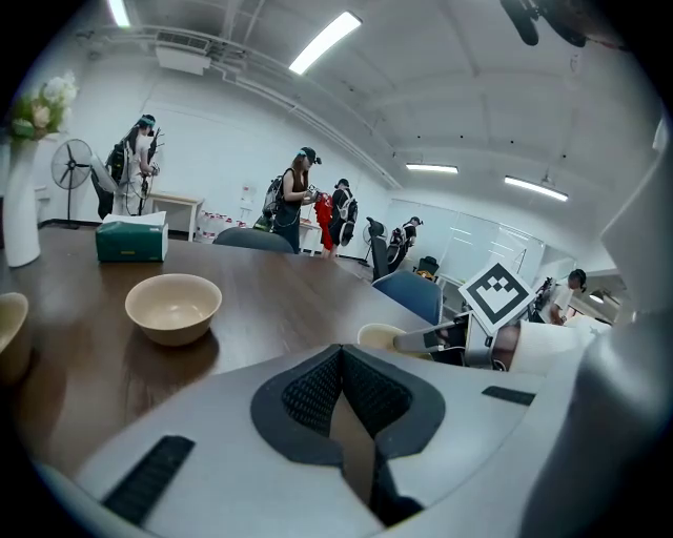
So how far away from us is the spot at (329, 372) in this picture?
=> 0.09 metres
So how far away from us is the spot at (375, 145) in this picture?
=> 3.45 metres
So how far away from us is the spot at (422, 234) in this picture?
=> 4.06 metres
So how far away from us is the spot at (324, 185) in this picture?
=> 3.37 metres
